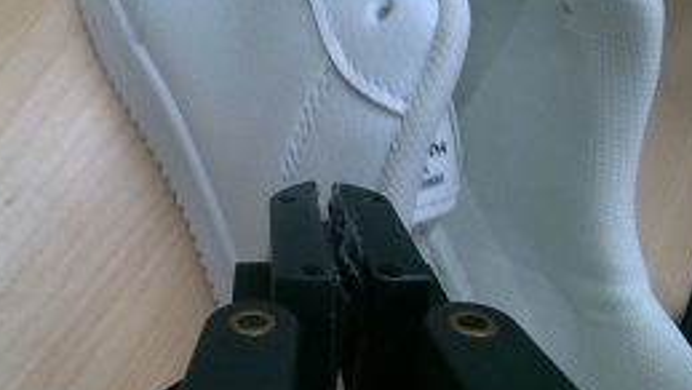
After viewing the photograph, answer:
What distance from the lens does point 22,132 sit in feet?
0.53

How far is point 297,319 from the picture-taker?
80 mm

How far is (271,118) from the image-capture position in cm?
13.5

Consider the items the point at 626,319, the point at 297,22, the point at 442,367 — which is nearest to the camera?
the point at 442,367

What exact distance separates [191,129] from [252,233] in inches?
1.49

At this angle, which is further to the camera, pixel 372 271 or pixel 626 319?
pixel 626 319

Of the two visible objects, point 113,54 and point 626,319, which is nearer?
point 626,319

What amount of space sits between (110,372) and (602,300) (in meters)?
0.12

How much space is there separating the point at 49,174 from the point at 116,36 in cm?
4.6

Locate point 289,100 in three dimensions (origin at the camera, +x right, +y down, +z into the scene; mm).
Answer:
(-13, -21, 131)

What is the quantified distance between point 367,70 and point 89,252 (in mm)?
95

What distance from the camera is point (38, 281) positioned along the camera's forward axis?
0.15 meters

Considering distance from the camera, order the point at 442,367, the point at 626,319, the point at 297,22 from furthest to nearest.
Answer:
the point at 297,22 → the point at 626,319 → the point at 442,367

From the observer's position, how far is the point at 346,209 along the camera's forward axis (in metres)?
0.10

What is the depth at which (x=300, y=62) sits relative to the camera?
0.14 meters

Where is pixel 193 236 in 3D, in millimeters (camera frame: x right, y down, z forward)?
(-46, 12, 170)

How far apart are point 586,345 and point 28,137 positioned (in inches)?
6.16

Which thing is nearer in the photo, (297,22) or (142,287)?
(297,22)

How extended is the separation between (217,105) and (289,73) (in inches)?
1.03

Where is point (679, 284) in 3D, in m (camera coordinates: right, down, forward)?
(0.138, 0.038, 0.259)

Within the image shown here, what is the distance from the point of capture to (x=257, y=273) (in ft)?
0.30

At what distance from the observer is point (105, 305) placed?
6.20 inches

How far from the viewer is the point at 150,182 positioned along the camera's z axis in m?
0.17
